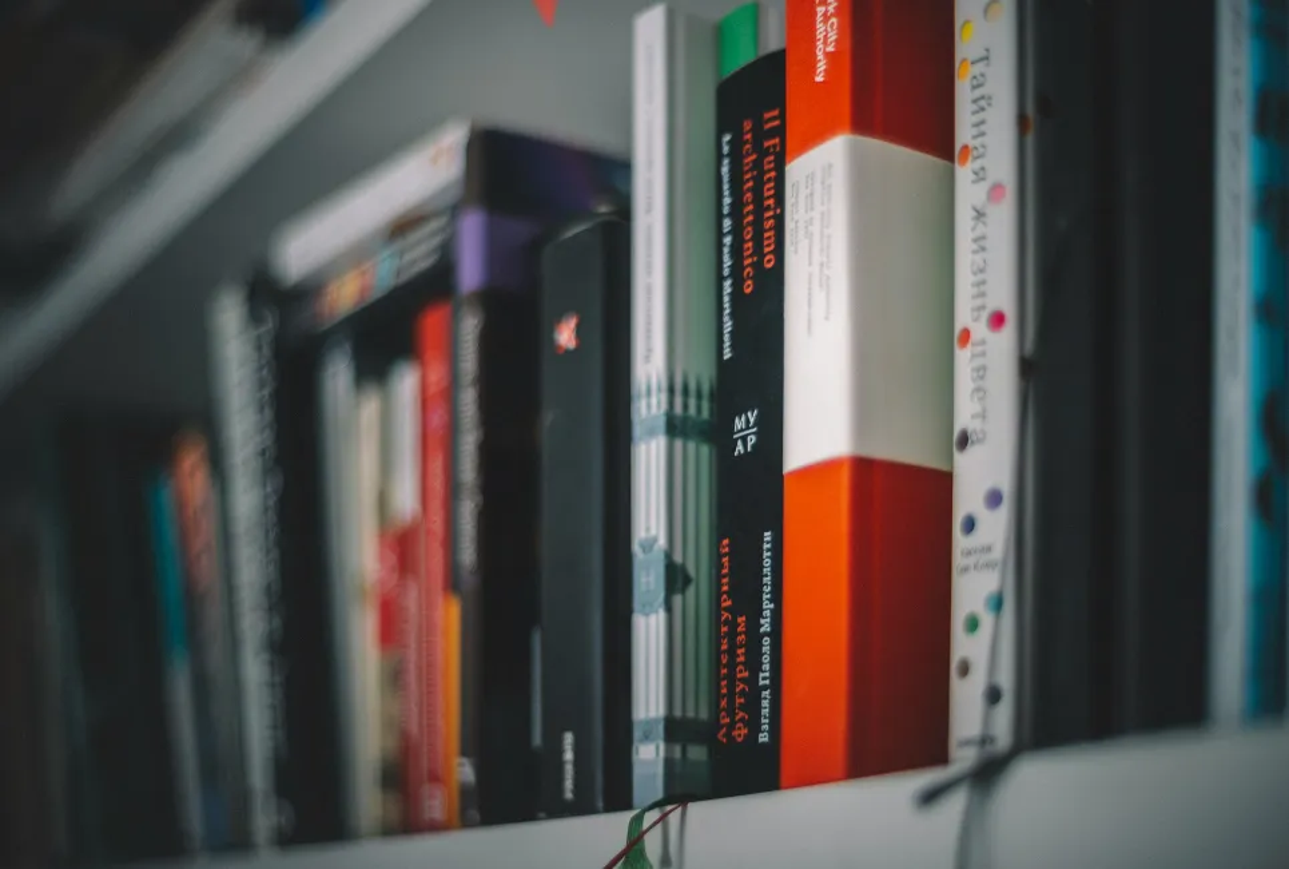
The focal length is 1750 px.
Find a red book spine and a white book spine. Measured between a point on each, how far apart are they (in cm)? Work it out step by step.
Red book spine: pixel (432, 582), depth ≈ 66.7 cm
White book spine: pixel (245, 546), depth ≈ 77.8 cm
Gap in the image plane ≈ 9.7 cm
Depth gap = 77.8 − 66.7 = 11.1 cm
Distance = √(gap in the image plane² + depth gap²) = √(9.7² + 11.1²) = 14.7 cm
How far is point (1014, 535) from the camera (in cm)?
45.9
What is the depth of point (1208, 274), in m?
0.438
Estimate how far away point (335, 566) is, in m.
0.753
